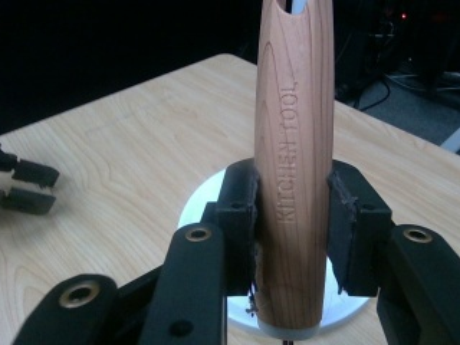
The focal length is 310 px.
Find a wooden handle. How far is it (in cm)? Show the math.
Position in the image: (295, 82)
Edge pixels: (256, 165), (331, 165)
Span in pixels = 331 − 256 = 75 px
Physical span ≈ 2.2 cm
Distance from the camera = focal length × physical span / span in pixels = 310 × 2.2 / 75 = 9.1 cm
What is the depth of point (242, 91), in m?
0.547
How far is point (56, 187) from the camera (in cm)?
37.6
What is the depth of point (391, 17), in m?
1.611
